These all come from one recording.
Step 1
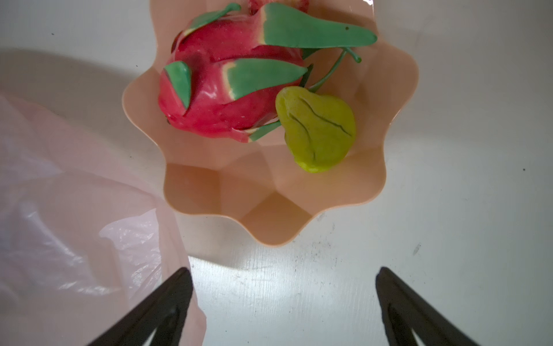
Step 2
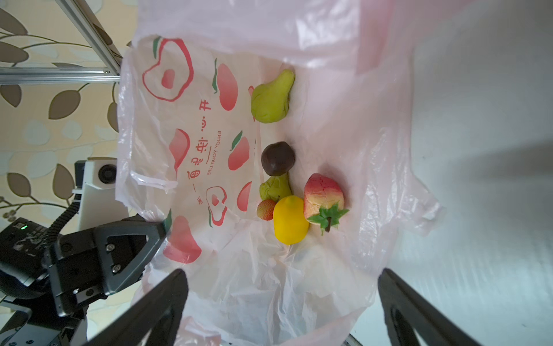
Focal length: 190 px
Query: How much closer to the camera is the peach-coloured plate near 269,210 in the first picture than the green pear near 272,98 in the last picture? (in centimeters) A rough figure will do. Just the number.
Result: 13
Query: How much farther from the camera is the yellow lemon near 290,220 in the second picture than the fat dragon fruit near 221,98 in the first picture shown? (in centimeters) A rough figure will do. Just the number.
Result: 18
